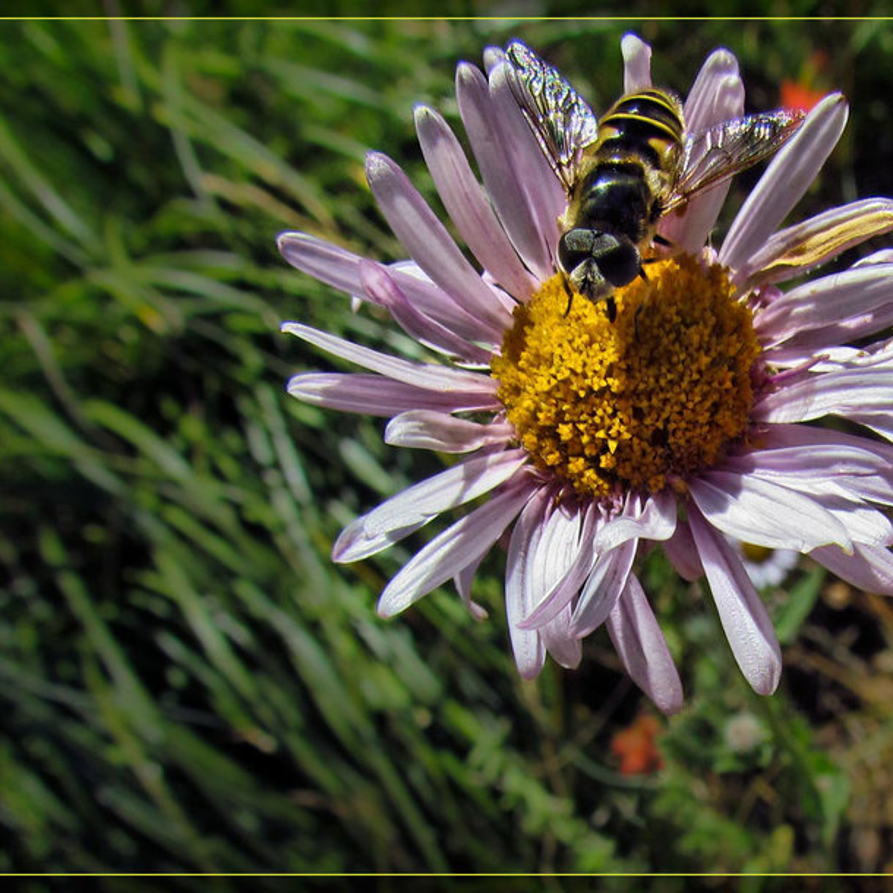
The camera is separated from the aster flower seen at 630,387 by 8 centimeters.
